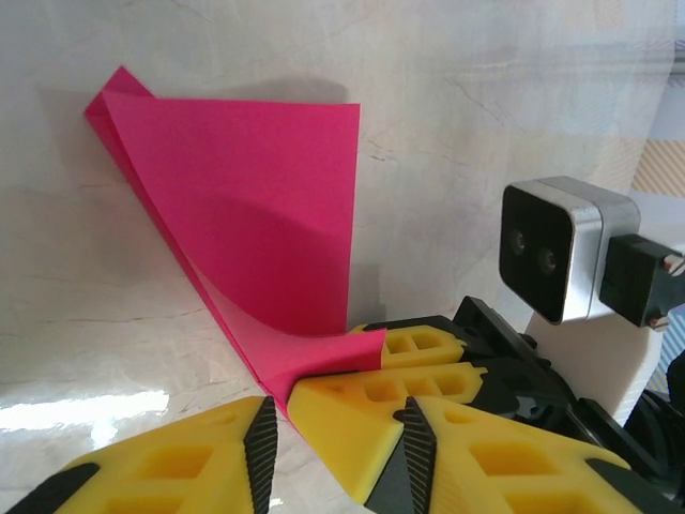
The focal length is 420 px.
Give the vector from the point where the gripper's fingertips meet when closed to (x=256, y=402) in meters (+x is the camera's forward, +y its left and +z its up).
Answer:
(-0.009, 0.017, 0.006)

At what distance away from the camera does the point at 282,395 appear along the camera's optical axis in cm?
14.5

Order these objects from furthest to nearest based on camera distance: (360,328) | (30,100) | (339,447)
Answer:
(360,328), (339,447), (30,100)

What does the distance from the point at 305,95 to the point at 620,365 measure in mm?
136

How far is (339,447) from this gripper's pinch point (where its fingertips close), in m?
0.04

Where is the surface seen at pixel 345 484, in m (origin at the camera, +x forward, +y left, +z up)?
(0.130, -0.003, -0.070)

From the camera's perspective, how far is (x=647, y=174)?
63.9 centimetres

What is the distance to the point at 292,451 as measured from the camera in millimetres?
172

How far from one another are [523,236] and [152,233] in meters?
0.12

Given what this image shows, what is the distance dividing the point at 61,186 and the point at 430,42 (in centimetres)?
14.4

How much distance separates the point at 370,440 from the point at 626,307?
87 mm

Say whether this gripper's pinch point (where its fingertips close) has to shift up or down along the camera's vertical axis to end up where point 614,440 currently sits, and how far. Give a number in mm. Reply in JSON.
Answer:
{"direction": "down", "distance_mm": 22}

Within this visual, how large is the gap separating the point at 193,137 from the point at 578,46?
30.7cm

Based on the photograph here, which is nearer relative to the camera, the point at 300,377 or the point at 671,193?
the point at 300,377

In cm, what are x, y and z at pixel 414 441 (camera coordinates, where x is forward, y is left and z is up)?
(8.3, -1.6, -3.7)

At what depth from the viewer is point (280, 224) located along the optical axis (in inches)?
5.15

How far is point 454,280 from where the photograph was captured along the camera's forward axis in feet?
0.80

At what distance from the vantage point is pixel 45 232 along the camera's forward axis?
0.09 meters

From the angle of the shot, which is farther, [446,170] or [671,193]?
[671,193]

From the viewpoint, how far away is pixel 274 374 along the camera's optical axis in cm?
13.8

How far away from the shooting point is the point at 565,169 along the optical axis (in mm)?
350

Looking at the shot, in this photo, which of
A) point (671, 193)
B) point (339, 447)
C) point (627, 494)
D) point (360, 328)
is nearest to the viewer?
point (627, 494)

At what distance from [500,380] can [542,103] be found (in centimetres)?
21.0

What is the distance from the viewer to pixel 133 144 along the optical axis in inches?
3.72

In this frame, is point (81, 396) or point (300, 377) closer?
point (81, 396)

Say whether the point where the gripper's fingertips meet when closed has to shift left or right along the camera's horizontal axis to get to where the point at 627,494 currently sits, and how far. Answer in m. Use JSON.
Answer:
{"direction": "right", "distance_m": 0.037}

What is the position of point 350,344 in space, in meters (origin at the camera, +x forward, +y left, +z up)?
(0.140, -0.005, -0.029)
